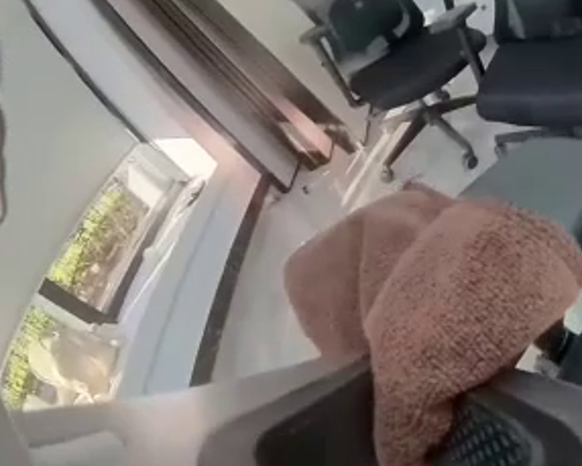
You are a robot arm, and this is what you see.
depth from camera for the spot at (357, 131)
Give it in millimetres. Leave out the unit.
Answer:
1709
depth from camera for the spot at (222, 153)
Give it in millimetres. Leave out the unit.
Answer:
1862
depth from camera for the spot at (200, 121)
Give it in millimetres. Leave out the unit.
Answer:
1717
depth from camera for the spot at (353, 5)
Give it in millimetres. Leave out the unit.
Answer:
1155
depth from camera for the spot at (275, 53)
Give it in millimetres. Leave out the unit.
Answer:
1444
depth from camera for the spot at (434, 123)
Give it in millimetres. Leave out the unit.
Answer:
1188
